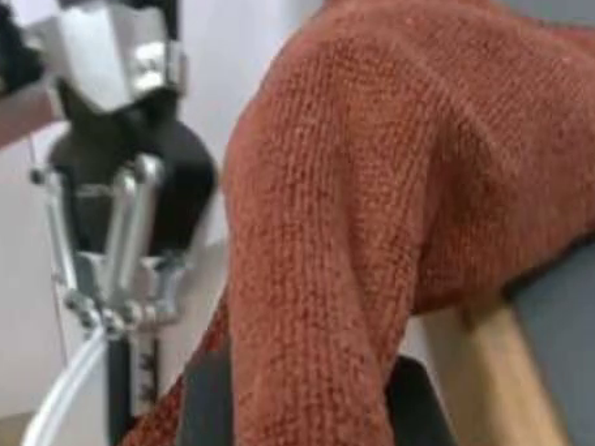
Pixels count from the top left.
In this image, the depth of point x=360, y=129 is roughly 13 centimetres.
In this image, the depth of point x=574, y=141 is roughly 17 centimetres.
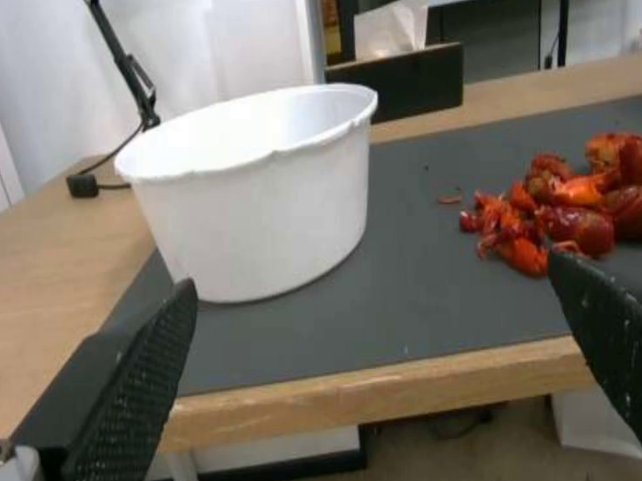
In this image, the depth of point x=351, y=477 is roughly 109 centimetres.
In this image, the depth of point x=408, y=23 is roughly 71 centimetres.
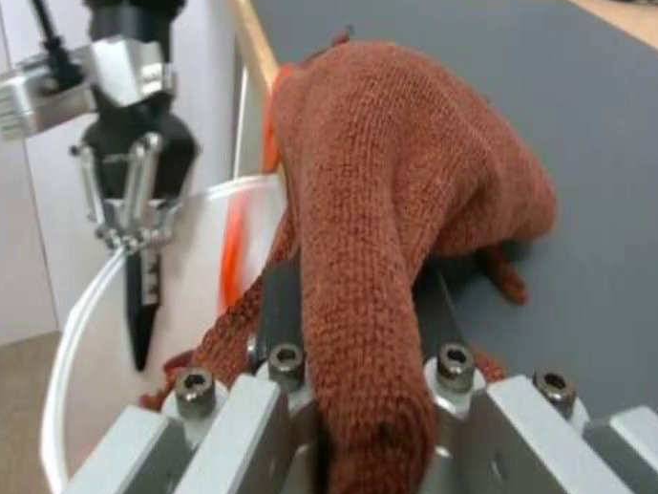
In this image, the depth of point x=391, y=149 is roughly 12 centimetres.
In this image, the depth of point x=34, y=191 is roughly 90 centimetres.
